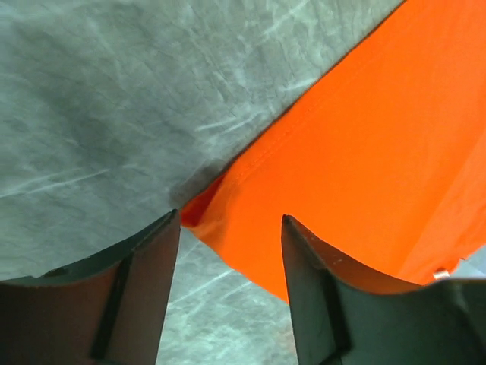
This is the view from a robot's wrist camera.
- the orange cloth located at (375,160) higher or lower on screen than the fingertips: Higher
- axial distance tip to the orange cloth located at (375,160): 105 millimeters
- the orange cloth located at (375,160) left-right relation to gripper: Right
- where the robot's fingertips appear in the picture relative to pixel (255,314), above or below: Above
